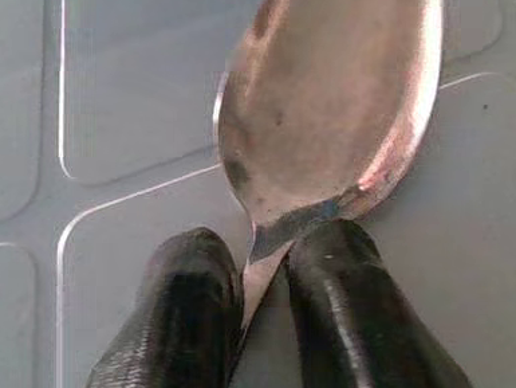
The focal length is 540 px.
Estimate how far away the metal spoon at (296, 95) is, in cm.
11.4
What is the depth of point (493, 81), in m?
0.105
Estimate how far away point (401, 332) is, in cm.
6.7
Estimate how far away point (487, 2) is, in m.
0.111
